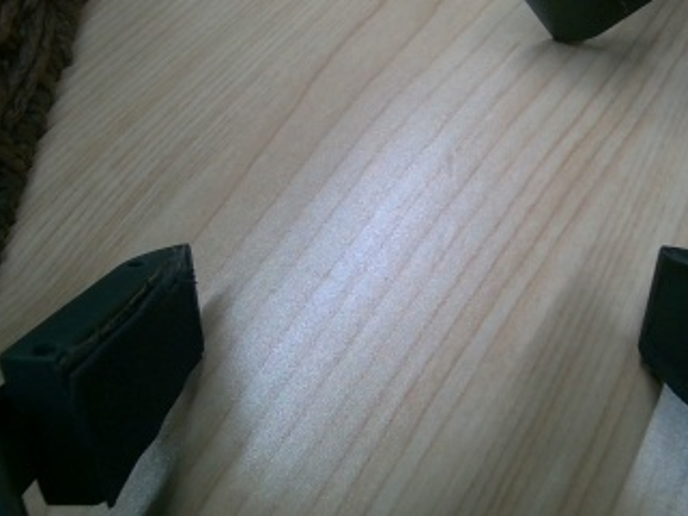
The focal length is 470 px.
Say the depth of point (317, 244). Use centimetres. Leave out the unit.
11.0

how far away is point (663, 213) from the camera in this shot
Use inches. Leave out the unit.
4.2

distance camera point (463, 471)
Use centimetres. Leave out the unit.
8.8

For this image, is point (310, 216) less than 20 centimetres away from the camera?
yes

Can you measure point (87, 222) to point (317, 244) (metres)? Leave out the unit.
0.057

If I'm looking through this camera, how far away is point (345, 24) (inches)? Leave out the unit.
5.5

